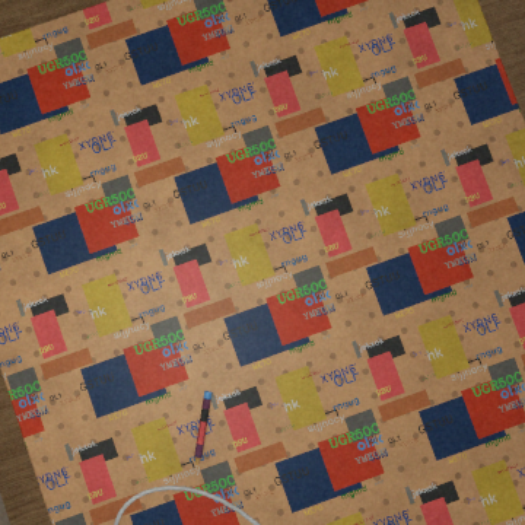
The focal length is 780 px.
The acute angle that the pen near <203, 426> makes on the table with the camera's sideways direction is 81 deg.
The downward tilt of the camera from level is 86 deg.
